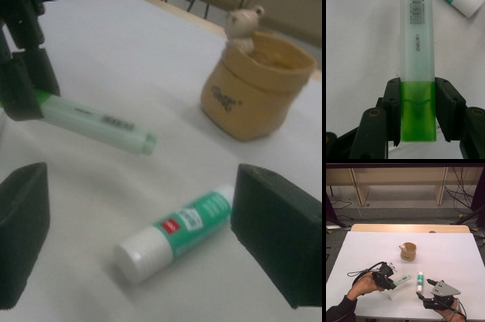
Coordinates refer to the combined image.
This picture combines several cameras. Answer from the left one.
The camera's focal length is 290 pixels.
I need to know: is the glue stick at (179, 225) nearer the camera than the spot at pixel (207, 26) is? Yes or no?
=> yes
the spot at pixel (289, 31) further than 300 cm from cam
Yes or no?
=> no
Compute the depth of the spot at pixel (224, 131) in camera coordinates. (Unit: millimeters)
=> 311 mm
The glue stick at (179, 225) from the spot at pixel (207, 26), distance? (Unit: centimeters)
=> 44.6 cm
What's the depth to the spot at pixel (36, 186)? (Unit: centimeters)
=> 8.1 cm
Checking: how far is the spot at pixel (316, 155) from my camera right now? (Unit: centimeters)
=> 31.1 cm
